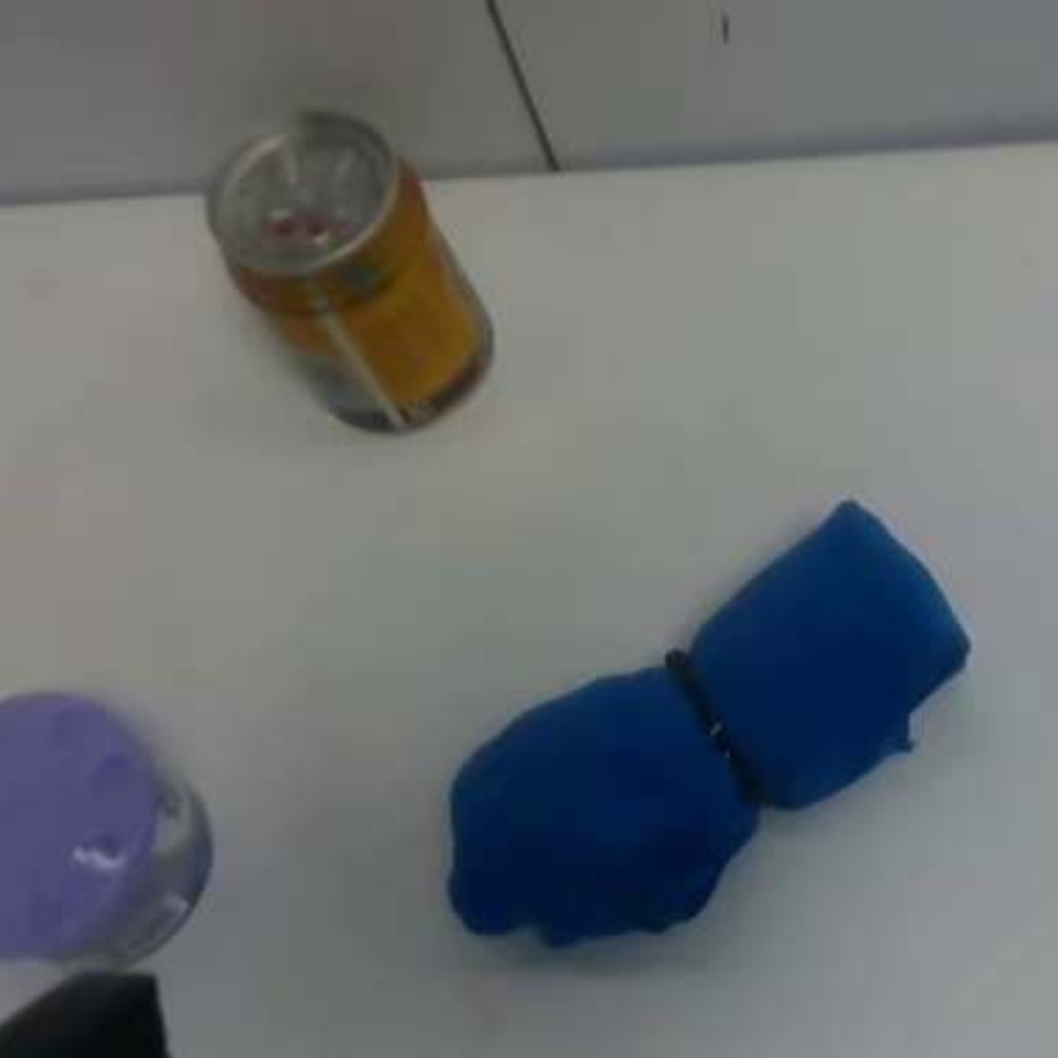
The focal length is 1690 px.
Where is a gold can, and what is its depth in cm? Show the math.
Location: (349, 271)
Edges: (258, 139), (456, 405)
Size in the image = sqrt((456 - 258)**2 + (405 - 139)**2) = 332 px
Real size ~ 10.2 cm
Depth = focal length * real size / size in the image = 1690 * 10.2 / 332 = 51.9 cm
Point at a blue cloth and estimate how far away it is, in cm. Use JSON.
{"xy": [711, 725], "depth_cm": 47.0}
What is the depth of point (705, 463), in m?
0.555
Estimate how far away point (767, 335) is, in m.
0.571
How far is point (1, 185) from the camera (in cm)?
63.2
